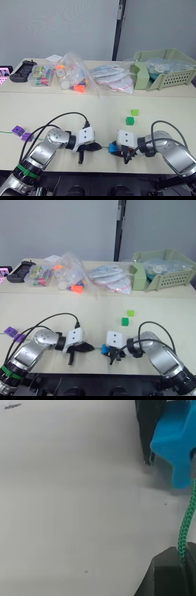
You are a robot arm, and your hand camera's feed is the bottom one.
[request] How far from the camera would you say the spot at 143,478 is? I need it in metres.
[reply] Approx. 0.124 metres
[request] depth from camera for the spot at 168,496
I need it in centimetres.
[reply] Approx. 11.7 centimetres
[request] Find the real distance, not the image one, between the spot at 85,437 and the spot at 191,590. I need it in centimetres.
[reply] Approx. 9.2 centimetres
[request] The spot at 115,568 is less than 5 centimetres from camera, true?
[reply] Nope
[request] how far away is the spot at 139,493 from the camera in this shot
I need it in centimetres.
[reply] Approx. 12.0 centimetres
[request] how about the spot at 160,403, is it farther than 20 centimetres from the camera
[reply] Nope
